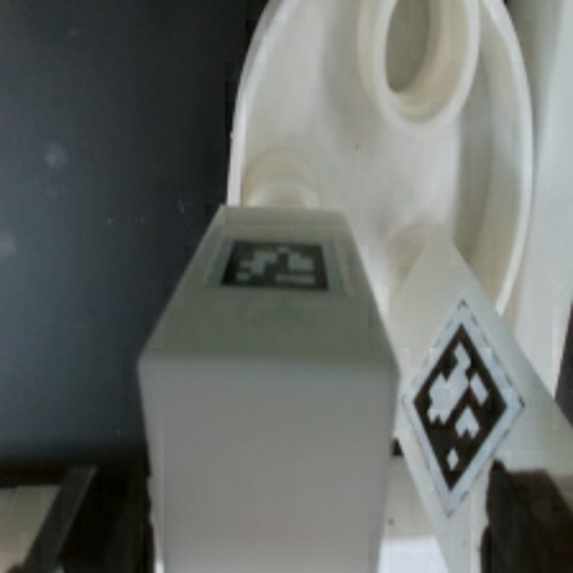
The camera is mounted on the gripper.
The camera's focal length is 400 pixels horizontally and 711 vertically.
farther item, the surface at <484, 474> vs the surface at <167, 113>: surface at <167, 113>
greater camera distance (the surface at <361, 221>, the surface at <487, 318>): surface at <361, 221>
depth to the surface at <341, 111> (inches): 6
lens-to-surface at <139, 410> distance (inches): 7
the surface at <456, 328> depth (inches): 5
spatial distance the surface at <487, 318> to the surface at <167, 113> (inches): 5
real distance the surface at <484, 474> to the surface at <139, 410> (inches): 5
